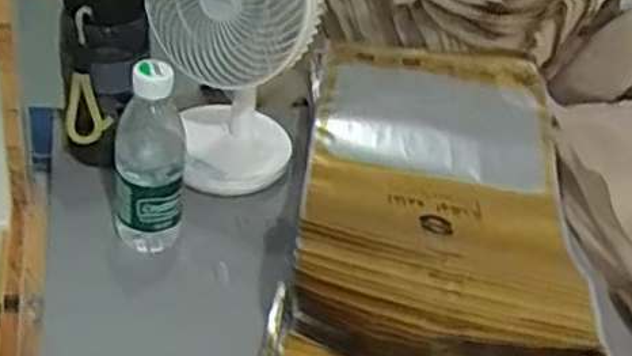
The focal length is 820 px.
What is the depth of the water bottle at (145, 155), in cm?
71.0
